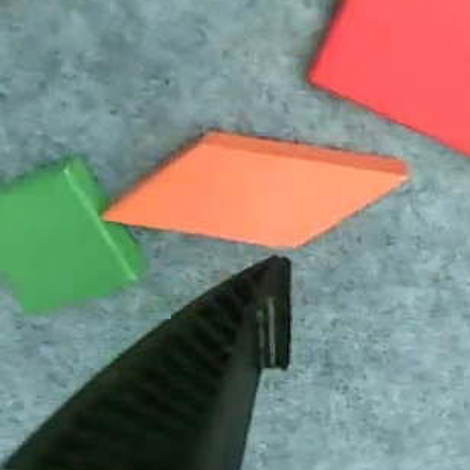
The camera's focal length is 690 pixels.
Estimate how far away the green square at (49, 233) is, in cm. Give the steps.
Actual span ≈ 3.7 cm
Edges: (15, 179), (90, 298)
Span in pixels = √((90 - 15)² + (298 - 179)²) = 141 px
Depth = focal length · actual span / span in pixels = 690 · 3.7 / 141 = 18.1 cm
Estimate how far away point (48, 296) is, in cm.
18.3
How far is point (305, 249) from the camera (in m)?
0.18
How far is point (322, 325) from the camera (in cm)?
19.2
